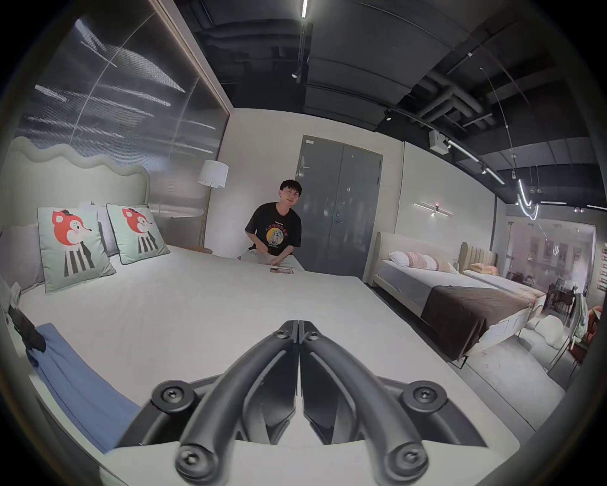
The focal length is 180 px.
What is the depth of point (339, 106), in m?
2.254
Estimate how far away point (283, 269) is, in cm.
126.8
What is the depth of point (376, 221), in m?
2.943
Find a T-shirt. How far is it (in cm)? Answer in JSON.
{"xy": [277, 230], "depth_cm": 162.8}
